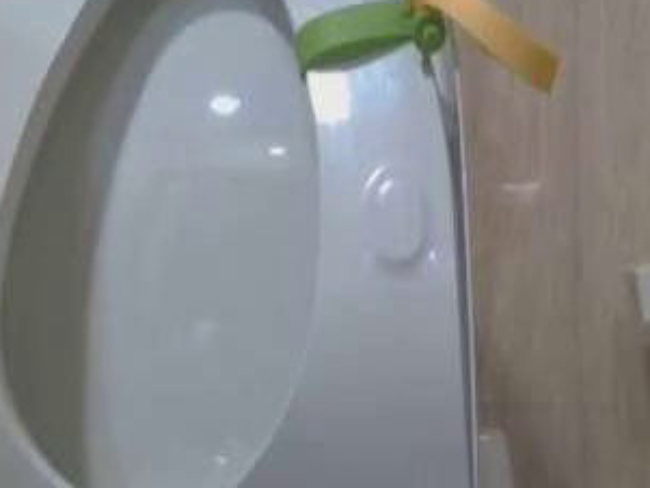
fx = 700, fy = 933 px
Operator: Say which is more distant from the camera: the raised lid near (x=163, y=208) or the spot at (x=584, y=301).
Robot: the spot at (x=584, y=301)
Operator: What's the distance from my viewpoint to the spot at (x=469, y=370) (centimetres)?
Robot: 39.3 cm
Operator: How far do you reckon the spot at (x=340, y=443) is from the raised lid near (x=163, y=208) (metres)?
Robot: 0.203 m
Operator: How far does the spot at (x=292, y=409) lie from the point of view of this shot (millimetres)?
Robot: 404 mm
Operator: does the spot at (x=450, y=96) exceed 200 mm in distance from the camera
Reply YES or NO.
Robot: YES
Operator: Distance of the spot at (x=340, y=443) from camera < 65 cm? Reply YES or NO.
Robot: YES
